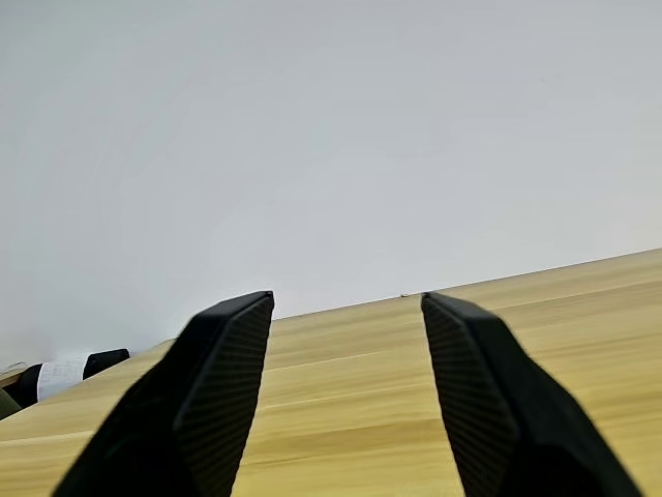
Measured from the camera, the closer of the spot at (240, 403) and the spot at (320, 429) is the spot at (240, 403).
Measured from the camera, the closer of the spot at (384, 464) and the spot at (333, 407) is the spot at (384, 464).
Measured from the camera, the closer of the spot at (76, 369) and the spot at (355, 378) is the spot at (355, 378).
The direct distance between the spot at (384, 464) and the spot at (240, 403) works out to 228 millimeters.
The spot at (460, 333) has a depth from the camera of 71 millimeters.
